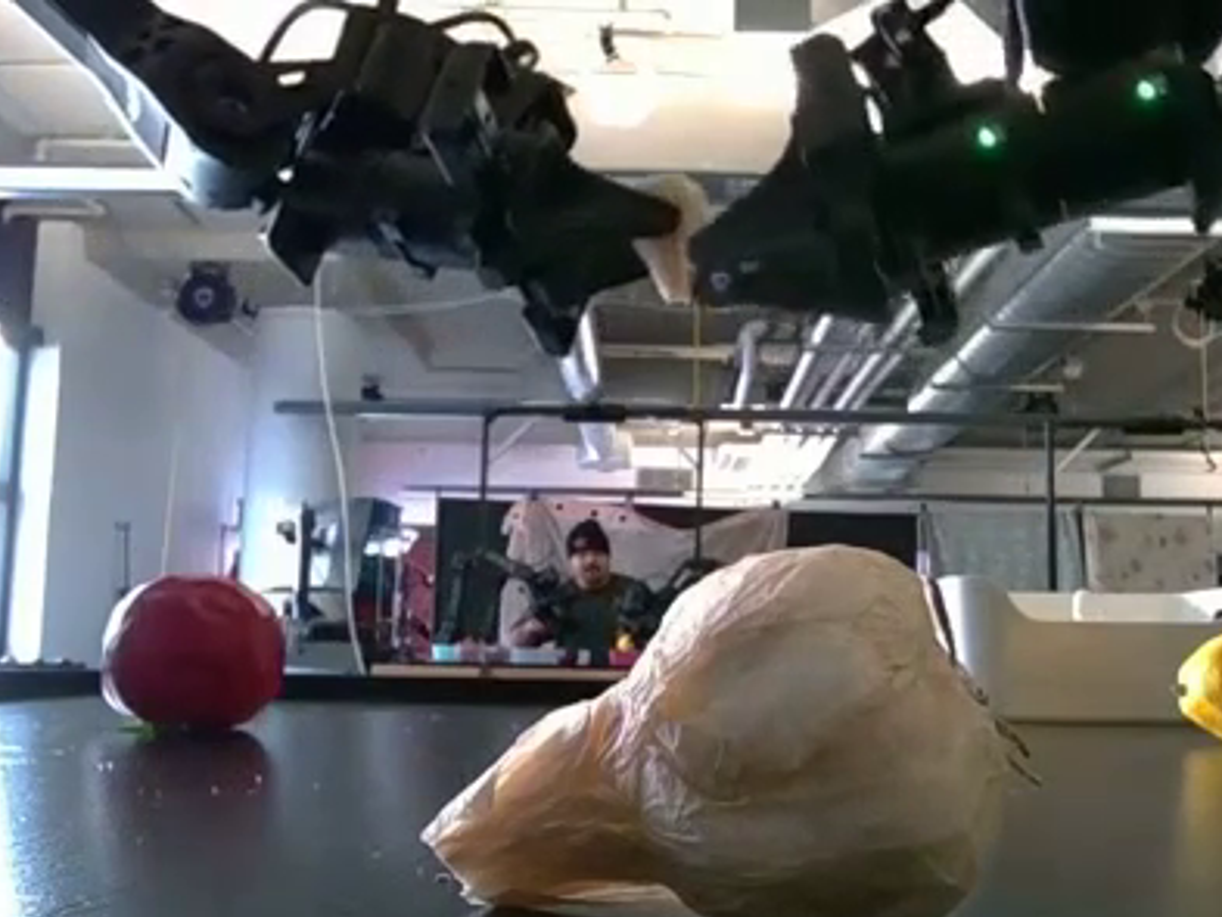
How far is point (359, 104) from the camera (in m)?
0.533
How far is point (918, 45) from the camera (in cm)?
42.0
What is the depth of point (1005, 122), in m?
0.403
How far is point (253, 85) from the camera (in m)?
0.489
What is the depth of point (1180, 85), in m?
0.377
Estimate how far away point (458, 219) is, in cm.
50.1
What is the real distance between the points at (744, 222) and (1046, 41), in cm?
14.2
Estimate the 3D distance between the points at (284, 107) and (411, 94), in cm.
7.2
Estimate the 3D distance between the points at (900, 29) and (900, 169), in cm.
5.7
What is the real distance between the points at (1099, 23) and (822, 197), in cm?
13.3
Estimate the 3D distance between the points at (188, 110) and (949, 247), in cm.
36.1
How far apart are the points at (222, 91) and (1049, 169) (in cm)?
37.6
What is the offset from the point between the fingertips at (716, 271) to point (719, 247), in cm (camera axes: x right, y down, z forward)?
0.0, -0.2, -3.1
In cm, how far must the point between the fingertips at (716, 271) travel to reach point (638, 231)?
4.2
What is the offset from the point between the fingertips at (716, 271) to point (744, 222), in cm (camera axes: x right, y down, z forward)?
1.0, -1.1, -4.0
